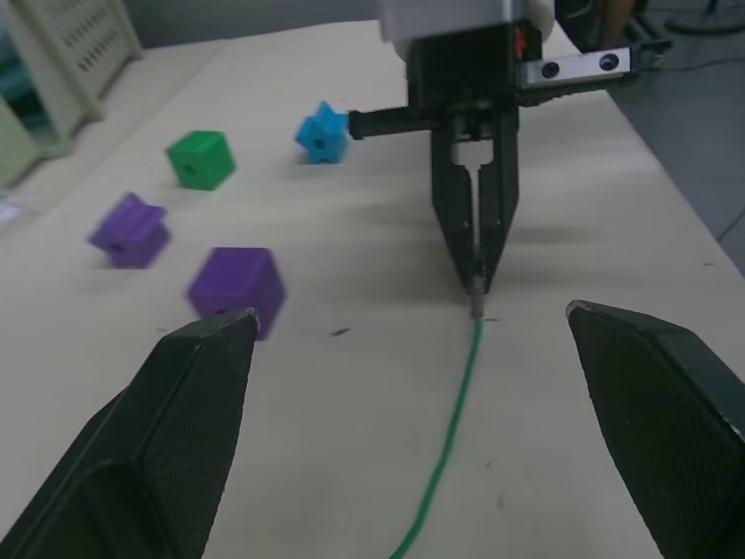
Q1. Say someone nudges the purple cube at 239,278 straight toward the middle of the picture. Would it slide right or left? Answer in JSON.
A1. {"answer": "right"}

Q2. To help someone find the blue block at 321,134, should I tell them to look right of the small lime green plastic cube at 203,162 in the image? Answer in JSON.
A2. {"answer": "yes"}

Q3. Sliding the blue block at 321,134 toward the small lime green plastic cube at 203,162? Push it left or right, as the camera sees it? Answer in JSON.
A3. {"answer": "left"}

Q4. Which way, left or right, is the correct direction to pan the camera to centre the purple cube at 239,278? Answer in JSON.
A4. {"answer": "left"}

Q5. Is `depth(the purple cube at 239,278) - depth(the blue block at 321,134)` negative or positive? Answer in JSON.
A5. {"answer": "negative"}

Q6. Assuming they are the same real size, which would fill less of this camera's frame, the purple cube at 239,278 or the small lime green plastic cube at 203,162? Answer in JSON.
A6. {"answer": "the small lime green plastic cube"}

